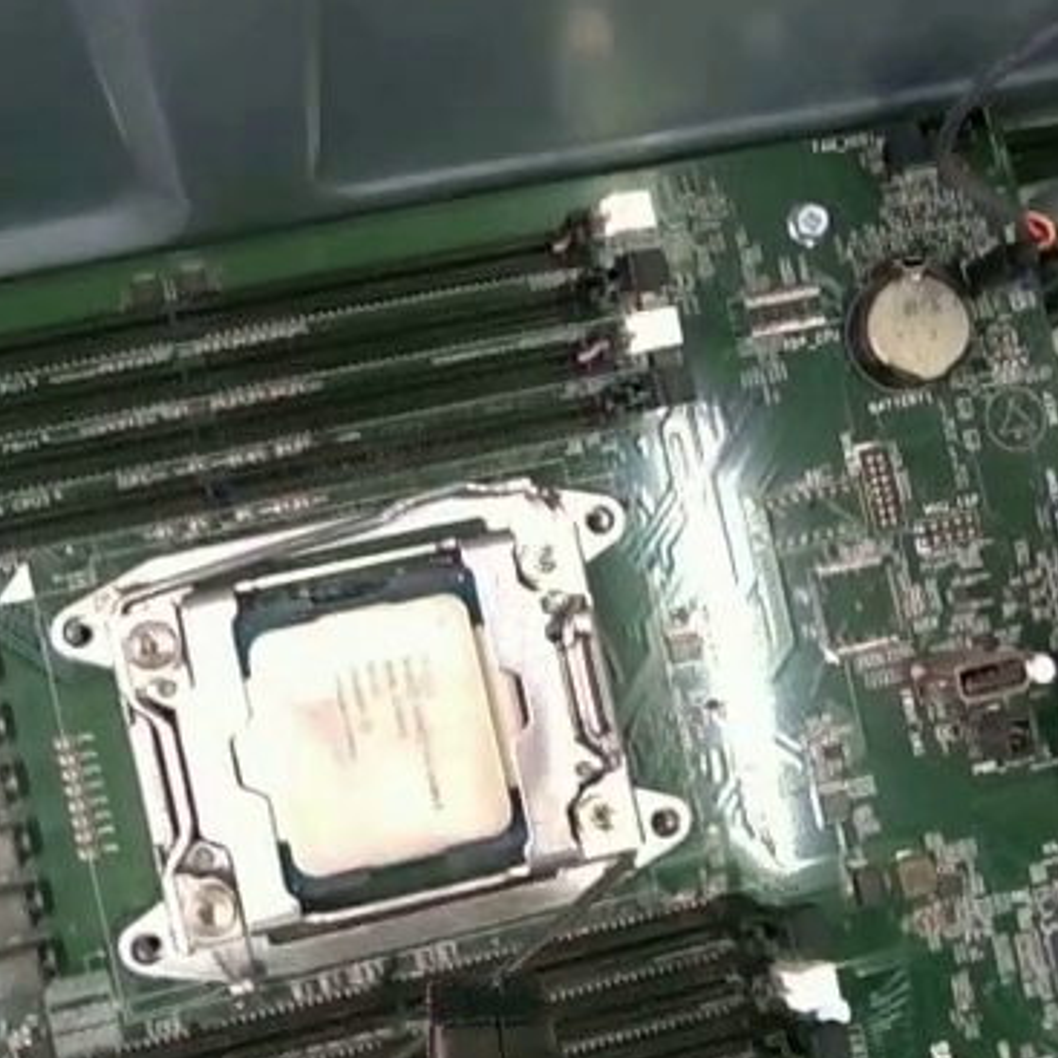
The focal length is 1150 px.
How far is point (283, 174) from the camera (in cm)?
18.4
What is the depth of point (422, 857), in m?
0.20
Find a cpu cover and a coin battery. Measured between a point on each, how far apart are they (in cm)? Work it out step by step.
Cpu cover: at (560, 707), depth: about 20.0 cm
Coin battery: at (906, 321), depth: about 21.0 cm
Offset across the image: about 9.5 cm
Depth offset = 21.0 - 20.0 = 1.0 cm
Straight-line distance = sqrt(offset across the image^2 + depth offset^2) = sqrt(9.5^2 + 1.0^2) = 9.6 cm
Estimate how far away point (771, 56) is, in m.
0.18
